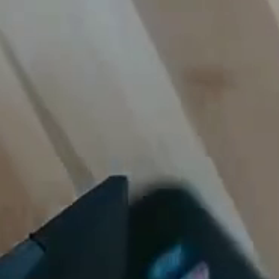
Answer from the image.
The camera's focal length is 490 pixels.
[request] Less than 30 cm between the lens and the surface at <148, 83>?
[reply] Yep
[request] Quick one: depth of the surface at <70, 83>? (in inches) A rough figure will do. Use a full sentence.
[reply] The surface at <70, 83> is at a depth of 6 in.
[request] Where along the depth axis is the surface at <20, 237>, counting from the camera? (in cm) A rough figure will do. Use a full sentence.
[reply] The surface at <20, 237> is at a depth of 15 cm.
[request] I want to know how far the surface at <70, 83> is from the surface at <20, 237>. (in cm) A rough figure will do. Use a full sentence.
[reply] In the real scene, the surface at <70, 83> and the surface at <20, 237> are separated by 5 cm, point to point.
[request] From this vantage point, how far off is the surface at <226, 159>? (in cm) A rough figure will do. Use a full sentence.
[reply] The surface at <226, 159> sits 16 cm from the camera.
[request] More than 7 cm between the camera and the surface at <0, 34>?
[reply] Yep
